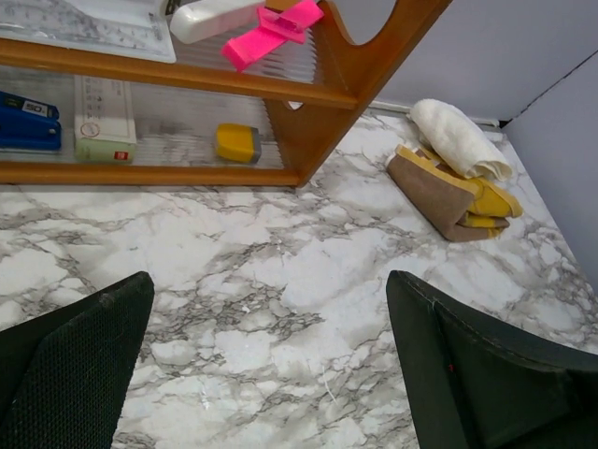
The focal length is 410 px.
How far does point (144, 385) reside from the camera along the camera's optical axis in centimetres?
34.0

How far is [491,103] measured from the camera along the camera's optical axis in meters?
0.817

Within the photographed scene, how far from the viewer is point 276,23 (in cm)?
38.2

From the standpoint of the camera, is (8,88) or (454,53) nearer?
(8,88)

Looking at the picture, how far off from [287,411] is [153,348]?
0.139m

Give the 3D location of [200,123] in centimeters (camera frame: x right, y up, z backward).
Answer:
(-12.4, 12.6, -50.6)

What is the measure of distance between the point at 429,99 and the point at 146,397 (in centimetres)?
60.7

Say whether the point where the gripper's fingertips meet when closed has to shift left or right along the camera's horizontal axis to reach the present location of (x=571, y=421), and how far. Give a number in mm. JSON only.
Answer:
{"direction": "right", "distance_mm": 49}

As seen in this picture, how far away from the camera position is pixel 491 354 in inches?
3.04

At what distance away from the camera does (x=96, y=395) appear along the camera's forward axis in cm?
10.3

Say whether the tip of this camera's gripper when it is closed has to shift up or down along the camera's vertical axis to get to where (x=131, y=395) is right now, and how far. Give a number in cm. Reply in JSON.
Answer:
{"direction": "down", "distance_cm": 12.3}

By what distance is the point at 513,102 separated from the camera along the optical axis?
2.729 feet

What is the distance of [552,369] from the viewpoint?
0.061 metres

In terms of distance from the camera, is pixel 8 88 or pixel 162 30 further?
pixel 8 88

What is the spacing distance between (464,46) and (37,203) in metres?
0.638

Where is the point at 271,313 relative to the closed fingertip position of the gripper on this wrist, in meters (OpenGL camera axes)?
(-0.018, -0.074, -0.276)

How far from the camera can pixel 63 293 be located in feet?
1.138

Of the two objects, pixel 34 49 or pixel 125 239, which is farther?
pixel 125 239

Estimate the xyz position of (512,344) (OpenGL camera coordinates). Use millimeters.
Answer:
(42, -24, -81)

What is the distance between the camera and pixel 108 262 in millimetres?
377

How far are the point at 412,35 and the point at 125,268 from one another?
0.327 metres

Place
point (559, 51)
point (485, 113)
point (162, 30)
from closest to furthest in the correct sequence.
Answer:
point (162, 30), point (559, 51), point (485, 113)

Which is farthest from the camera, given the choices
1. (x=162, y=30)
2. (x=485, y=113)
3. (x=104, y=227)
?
(x=485, y=113)

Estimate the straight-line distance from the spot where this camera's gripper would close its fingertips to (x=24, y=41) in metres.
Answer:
0.256

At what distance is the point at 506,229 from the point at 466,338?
0.674 metres

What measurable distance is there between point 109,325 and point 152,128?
40.5 cm

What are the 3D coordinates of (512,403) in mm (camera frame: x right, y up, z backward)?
(37, -31, -70)
